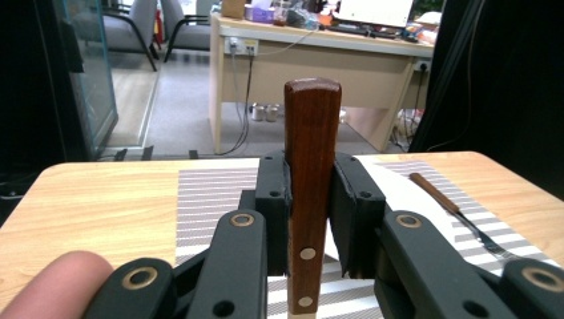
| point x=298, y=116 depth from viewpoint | 8.8cm. |
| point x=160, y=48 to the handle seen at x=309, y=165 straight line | 432.1cm. |
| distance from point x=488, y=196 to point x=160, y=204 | 51.0cm. |
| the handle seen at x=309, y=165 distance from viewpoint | 9.4cm. |
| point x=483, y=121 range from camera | 131.9cm. |
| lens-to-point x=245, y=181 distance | 42.3cm. |
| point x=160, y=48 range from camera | 381.3cm. |
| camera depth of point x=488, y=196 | 47.7cm. |
